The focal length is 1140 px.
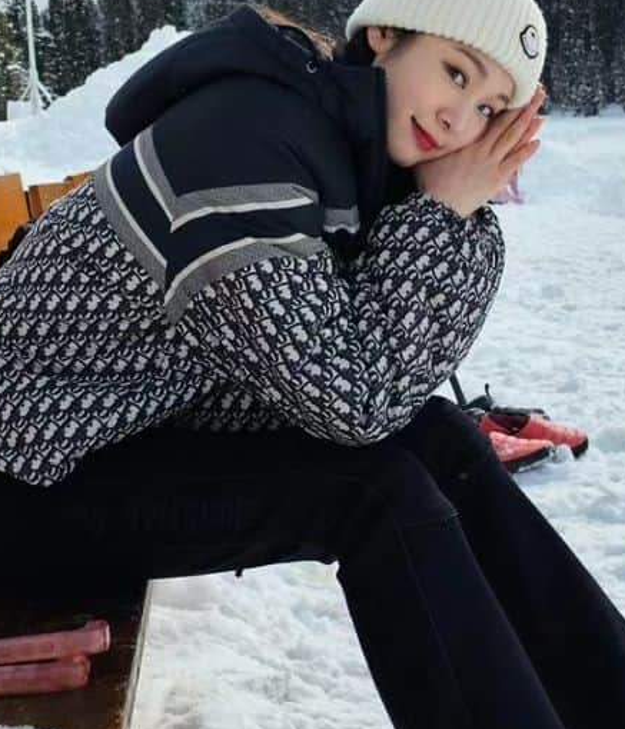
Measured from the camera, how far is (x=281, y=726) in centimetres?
254

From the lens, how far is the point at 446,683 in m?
1.71

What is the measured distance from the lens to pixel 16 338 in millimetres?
1982

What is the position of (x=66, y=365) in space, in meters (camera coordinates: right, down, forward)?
(-0.42, 0.00, 1.97)

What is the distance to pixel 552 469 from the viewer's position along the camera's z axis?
14.0 ft

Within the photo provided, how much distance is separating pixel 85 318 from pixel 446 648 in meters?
0.78

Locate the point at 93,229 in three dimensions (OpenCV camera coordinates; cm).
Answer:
(-37, -23, 191)

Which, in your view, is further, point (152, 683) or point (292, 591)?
point (292, 591)

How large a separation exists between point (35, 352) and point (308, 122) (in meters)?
0.61

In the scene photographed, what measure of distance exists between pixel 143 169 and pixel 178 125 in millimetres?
90

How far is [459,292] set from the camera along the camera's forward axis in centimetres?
198

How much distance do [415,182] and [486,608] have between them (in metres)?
0.82

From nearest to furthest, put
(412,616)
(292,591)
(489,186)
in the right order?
1. (412,616)
2. (489,186)
3. (292,591)

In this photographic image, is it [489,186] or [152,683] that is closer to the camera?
[489,186]

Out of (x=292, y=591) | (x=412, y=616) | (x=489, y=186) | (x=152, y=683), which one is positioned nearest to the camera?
(x=412, y=616)

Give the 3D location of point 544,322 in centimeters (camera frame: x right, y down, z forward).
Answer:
(147, -28, 726)

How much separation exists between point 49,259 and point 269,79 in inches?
19.1

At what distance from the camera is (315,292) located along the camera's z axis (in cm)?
179

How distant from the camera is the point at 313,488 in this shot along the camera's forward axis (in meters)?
1.89

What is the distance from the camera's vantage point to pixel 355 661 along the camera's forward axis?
115 inches

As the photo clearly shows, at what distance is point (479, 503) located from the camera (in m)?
2.07

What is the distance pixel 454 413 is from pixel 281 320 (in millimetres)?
512

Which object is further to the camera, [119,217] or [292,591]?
[292,591]
